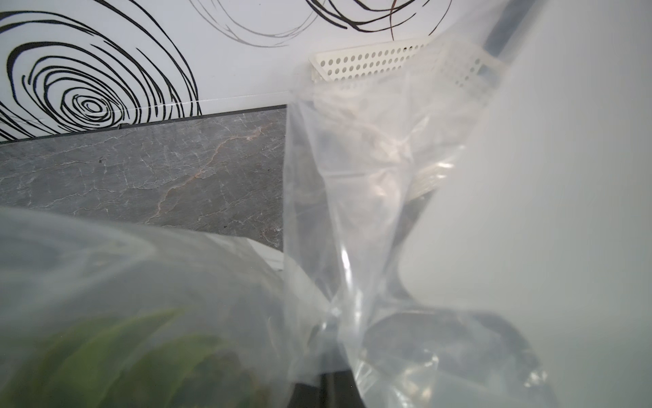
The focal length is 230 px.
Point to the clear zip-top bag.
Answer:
(353, 169)

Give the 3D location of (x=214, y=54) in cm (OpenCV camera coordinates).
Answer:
(-16.9, -21.9, 35.1)

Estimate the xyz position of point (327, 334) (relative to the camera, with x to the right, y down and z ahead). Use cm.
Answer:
(0.1, 4.5, 8.5)

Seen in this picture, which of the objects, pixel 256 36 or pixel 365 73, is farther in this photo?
pixel 365 73

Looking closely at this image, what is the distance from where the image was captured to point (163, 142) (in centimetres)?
34.0

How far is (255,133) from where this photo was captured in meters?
0.369

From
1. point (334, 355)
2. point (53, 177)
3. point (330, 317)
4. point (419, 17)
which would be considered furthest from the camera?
point (419, 17)

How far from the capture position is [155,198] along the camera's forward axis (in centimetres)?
29.0

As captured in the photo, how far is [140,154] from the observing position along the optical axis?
32.4 cm

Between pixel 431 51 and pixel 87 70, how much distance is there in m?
0.574

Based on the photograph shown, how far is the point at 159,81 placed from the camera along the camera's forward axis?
0.353 meters

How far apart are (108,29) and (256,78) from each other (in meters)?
0.191

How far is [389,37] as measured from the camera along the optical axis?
42.6 cm

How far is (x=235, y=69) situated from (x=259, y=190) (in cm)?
21.0

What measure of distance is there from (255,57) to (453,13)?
1.256 feet

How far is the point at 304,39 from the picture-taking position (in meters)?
0.378

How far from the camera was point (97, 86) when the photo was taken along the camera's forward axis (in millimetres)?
329

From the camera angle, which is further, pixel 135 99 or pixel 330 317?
pixel 135 99
